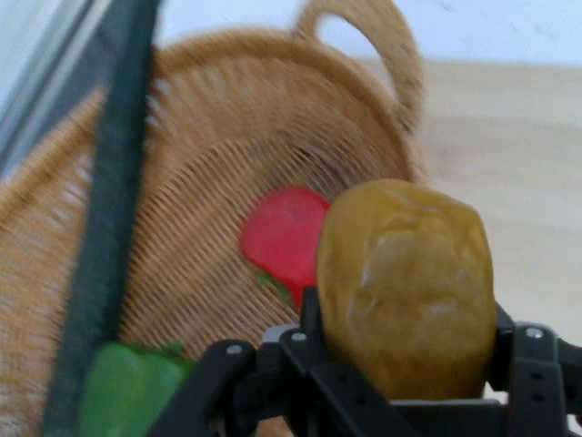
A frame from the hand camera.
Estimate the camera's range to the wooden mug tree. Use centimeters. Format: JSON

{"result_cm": null}

